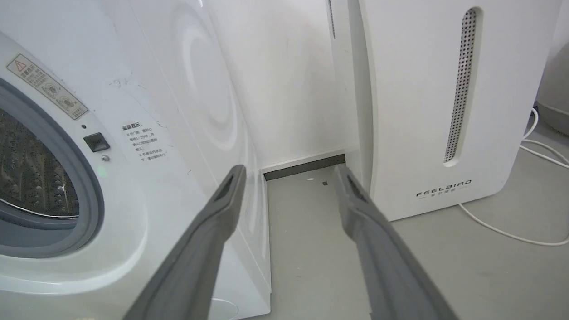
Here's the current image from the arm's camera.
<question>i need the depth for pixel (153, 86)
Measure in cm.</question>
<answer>approx. 24.1 centimeters</answer>
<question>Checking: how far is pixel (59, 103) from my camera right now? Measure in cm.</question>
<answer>approx. 24.1 centimeters</answer>
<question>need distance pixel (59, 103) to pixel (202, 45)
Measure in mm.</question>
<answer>approx. 301 millimeters</answer>
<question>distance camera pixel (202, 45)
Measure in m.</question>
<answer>approx. 0.469 meters</answer>
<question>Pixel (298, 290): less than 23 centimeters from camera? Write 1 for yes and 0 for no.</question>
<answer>0</answer>
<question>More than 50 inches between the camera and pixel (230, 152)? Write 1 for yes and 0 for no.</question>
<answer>0</answer>
